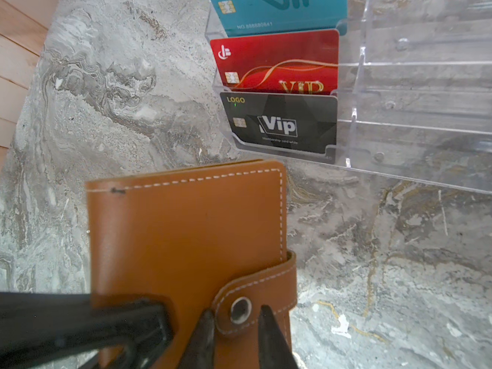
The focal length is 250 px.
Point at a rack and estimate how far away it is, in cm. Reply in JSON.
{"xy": [473, 92], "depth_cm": 15.8}
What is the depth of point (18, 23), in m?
0.47
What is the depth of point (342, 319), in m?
0.17
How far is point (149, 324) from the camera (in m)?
0.08
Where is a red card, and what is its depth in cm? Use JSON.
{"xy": [281, 63], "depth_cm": 16.0}
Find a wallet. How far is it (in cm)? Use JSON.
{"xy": [187, 231], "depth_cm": 8.9}
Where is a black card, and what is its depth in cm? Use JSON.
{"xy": [294, 122], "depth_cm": 17.5}
